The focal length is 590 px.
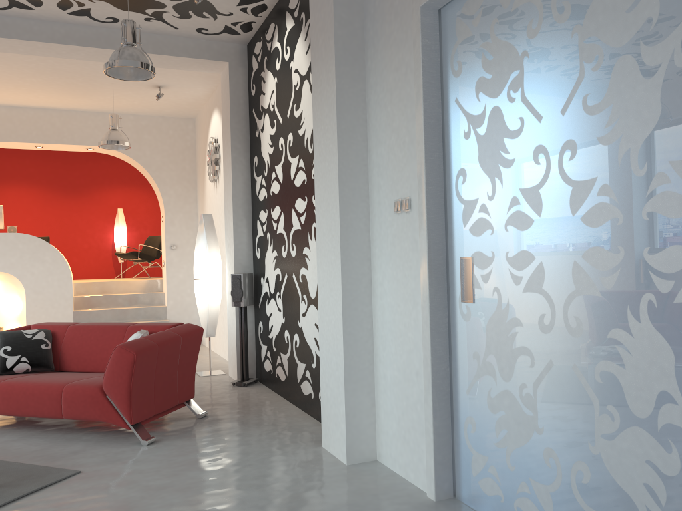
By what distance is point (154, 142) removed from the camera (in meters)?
8.96

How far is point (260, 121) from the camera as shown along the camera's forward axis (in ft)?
18.9

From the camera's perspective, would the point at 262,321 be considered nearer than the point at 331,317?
No

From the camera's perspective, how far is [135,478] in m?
3.38

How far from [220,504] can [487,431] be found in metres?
1.38

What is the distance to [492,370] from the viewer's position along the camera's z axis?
2.66 meters

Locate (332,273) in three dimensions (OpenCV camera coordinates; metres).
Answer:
(-0.06, 0.11, 3.63)

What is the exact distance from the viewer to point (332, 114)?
11.7 feet

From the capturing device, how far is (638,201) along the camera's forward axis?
76.3 inches

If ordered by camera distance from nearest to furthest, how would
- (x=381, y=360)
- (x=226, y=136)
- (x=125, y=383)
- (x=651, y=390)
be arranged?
(x=651, y=390)
(x=381, y=360)
(x=125, y=383)
(x=226, y=136)

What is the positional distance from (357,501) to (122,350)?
199 cm

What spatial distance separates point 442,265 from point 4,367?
365 cm

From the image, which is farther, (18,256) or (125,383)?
(18,256)

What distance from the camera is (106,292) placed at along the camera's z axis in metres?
9.12

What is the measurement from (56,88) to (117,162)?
4.20 m

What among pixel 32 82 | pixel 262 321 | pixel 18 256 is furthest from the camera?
pixel 18 256

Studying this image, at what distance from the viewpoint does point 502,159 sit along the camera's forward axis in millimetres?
2566

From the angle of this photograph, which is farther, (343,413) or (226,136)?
(226,136)

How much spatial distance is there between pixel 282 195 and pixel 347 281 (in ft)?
6.14

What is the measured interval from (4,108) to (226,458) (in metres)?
6.84

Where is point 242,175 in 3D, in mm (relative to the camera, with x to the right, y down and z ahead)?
(-1020, -833, 6130)

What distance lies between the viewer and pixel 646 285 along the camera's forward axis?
1.92 meters

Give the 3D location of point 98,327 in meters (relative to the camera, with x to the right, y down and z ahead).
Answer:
(-2.03, 0.60, 4.93)
